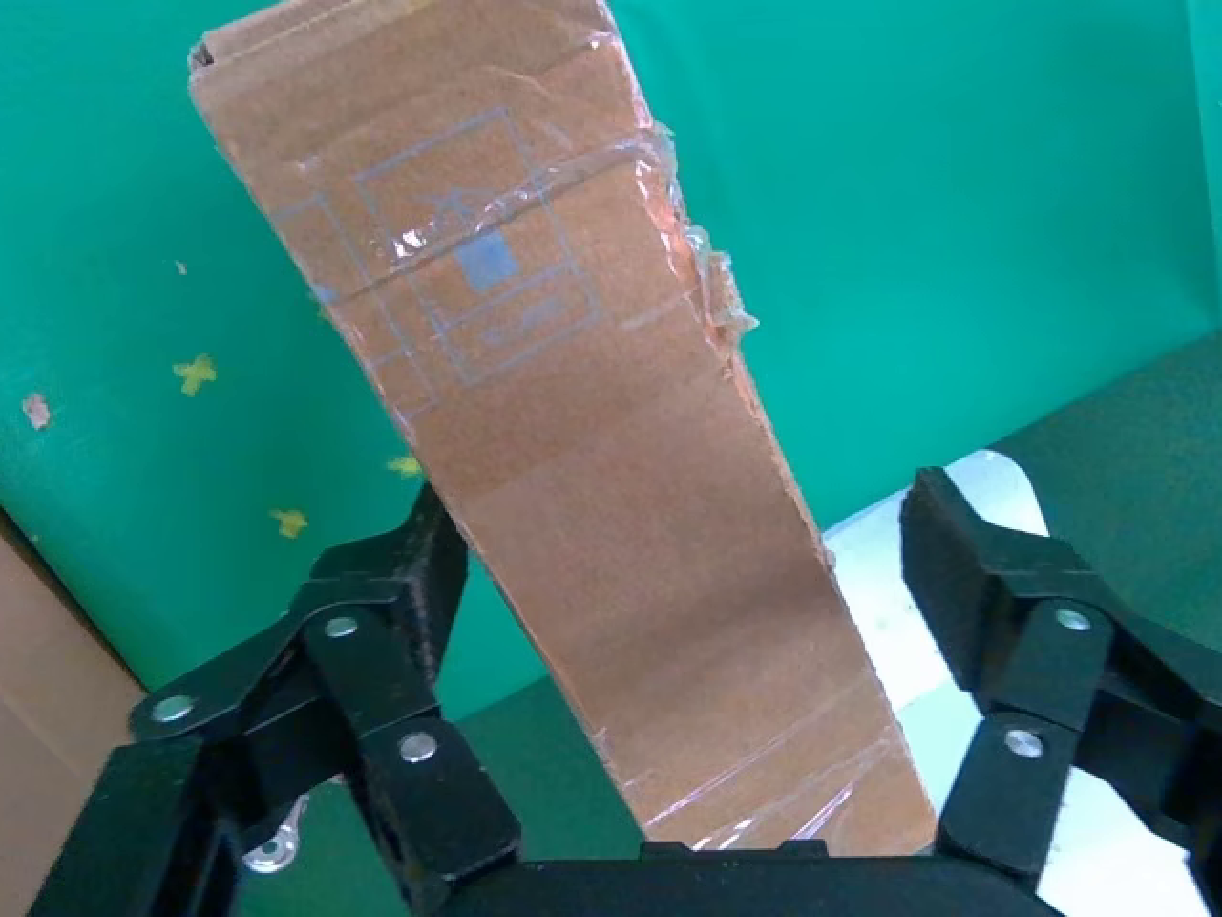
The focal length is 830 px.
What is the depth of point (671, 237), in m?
0.120
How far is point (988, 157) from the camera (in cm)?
37.1
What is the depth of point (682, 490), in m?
0.131
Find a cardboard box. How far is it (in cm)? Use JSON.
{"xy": [442, 138], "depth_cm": 11.0}
